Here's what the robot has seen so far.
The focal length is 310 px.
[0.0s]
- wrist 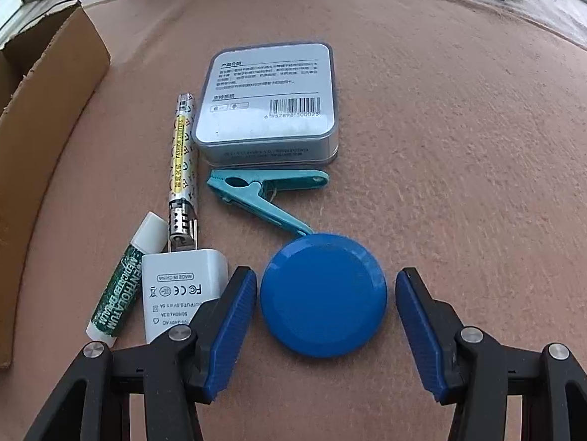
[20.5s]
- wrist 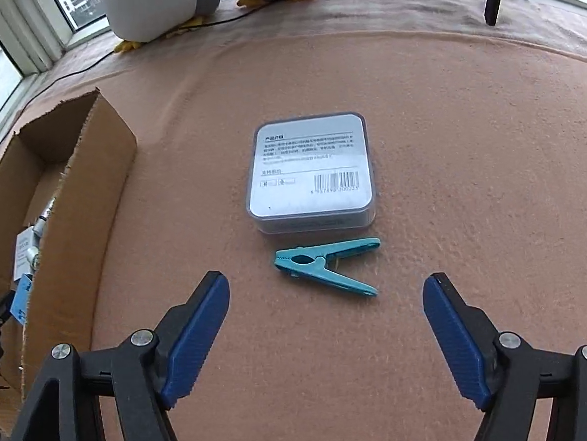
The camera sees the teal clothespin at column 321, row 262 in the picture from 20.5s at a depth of 15.5 centimetres.
